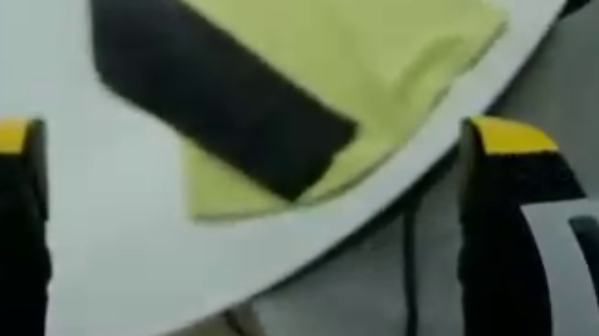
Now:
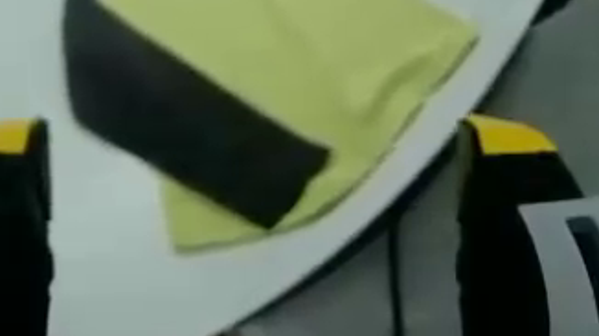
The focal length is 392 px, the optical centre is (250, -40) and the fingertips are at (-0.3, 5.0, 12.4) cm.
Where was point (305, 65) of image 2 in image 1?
[337, 36]
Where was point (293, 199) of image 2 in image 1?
[318, 172]
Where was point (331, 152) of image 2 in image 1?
[359, 125]
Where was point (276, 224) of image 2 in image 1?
[299, 197]
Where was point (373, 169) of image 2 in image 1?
[400, 147]
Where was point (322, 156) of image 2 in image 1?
[350, 130]
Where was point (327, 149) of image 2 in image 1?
[356, 123]
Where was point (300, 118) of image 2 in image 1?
[329, 89]
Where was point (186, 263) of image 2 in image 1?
[204, 232]
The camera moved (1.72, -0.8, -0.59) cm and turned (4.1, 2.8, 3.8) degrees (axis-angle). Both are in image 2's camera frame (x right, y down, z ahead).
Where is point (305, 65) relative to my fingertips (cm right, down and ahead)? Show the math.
Match in image 1: (337, 36)
Lens distortion: small
With the camera's turn undone = (337, 36) rotated by (-4.1, -2.8, -3.8) degrees = (324, 59)
Shift in x = 324 − 305 = 19 px
Pixels from centre = 324 − 250 = 74 px
Depth = (focal length × move right − pixels from centre × move ahead) ÷ shift = (392 × 1.72 − 74 × (-0.59)) ÷ 19 = (674.24 − (-43.66)) ÷ 19 = 717.9 ÷ 19 = 37.8 cm
Right of the camera ≈ 5.5 cm
Down from the camera ≈ 10.4 cm
Offset = (right, down, depth) − fingertips = (5.5, 10.4, 37.8) − (-0.3, 5.0, 12.4) = (5.8, 5.4, 25.4) cm
Between the fingers? no
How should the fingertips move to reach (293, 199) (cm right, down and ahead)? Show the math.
Match in image 1: (318, 172)
Lens distortion: too large to triangulate
Depth ≈ 26.8 cm
Right of the camera ≈ 3.4 cm
Down from the camera ≈ 18.9 cm
Offset = (right, down, depth) − fingertips = (3.4, 18.9, 26.8) − (-0.3, 5.0, 12.4) = (3.7, 13.9, 14.4) cm
Between the fingers? no
